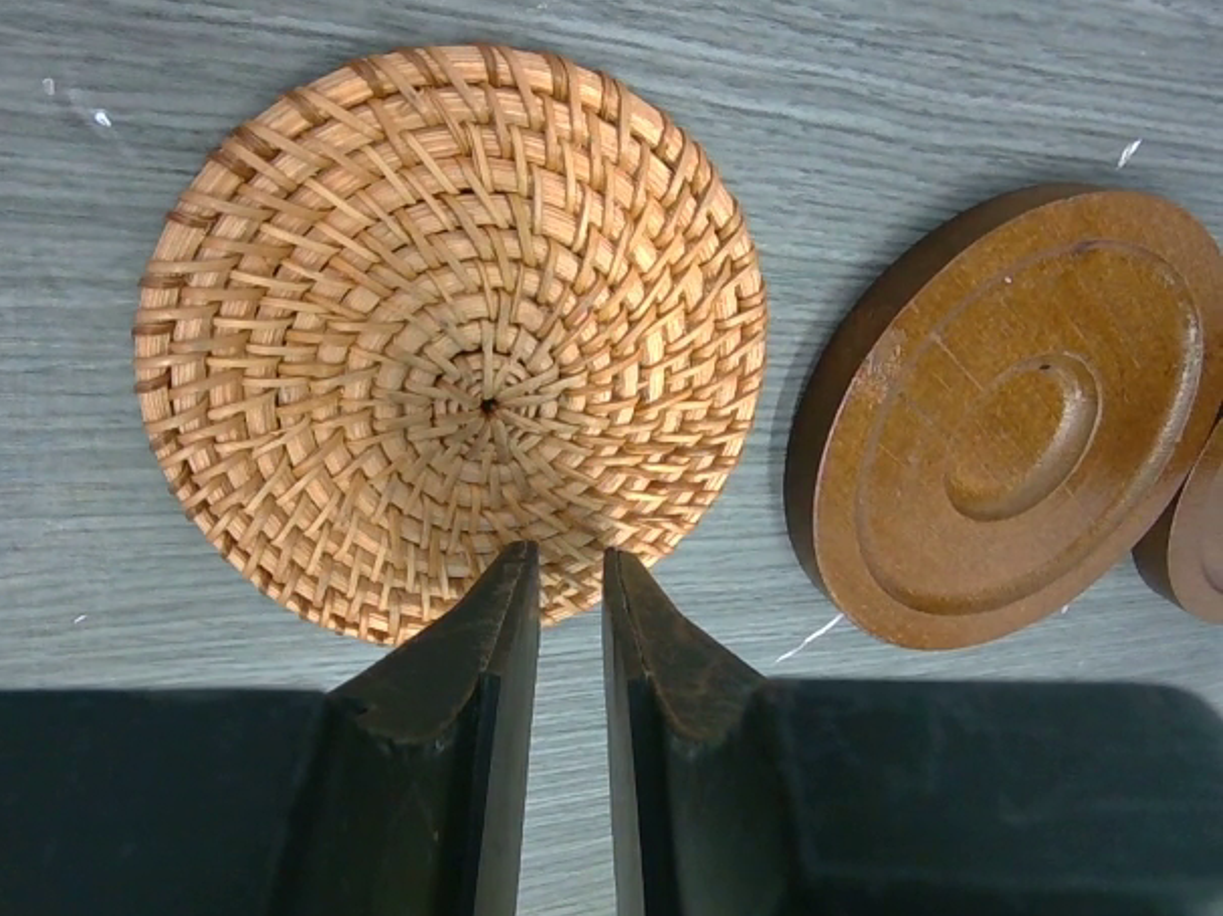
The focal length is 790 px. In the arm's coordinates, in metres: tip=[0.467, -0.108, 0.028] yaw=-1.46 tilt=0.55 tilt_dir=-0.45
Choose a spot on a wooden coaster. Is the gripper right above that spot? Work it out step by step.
Wooden coaster: pixel (1006, 416)
Where the gripper would land: (560, 550)
Gap right in the image ≈ 0.100 m
Gap up in the image ≈ 0.018 m
Image right, in the arm's axes = (cos(yaw), sin(yaw)) = (cos(-1.46), sin(-1.46)) = (0.111, -0.994)
Image up, in the arm's axes = (-sin(yaw), cos(yaw)) = (0.994, 0.111)
Move = gap right × image right + gap up × image up = 0.100 × (0.111, -0.994) + 0.018 × (0.994, 0.111) = (0.029, -0.097) m
Target = tip + move = (0.467, -0.108) + (0.029, -0.097) = (0.496, -0.205) m
Length of the move = √(0.029² + (-0.097)²) = 0.101 m
Lined up (within 0.02 m)? 0.101 ≥ 0.02, so no
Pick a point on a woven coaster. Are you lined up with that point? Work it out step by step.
Woven coaster: pixel (449, 325)
Where the gripper would land: (560, 550)
Gap right in the image ≈ -0.020 m
Gap up in the image ≈ 0.046 m
Image right, in the arm's axes = (cos(yaw), sin(yaw)) = (cos(-1.46), sin(-1.46)) = (0.111, -0.994)
Image up, in the arm's axes = (-sin(yaw), cos(yaw)) = (0.994, 0.111)
Move = gap right × image right + gap up × image up = -0.020 × (0.111, -0.994) + 0.046 × (0.994, 0.111) = (0.044, 0.025) m
Target = tip + move = (0.467, -0.108) + (0.044, 0.025) = (0.511, -0.083) m
Length of the move = √(0.044² + 0.025²) = 0.051 m
Lined up (within 0.02 m)? 0.051 ≥ 0.02, so no
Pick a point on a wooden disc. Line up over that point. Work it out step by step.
Wooden disc: pixel (1179, 555)
Where the gripper would land: (560, 550)
Gap right in the image ≈ 0.170 m
Gap up in the image ≈ -0.028 m
Image right, in the arm's axes = (cos(yaw), sin(yaw)) = (cos(-1.46), sin(-1.46)) = (0.111, -0.994)
Image up, in the arm's axes = (-sin(yaw), cos(yaw)) = (0.994, 0.111)
Move = gap right × image right + gap up × image up = 0.170 × (0.111, -0.994) + (-0.028) × (0.994, 0.111) = (-0.009, -0.172) m
Target = tip + move = (0.467, -0.108) + (-0.009, -0.172) = (0.458, -0.280) m
Length of the move = √((-0.009)² + (-0.172)²) = 0.172 m
Already lined up (within 0.02 m)? 0.172 ≥ 0.02, so no
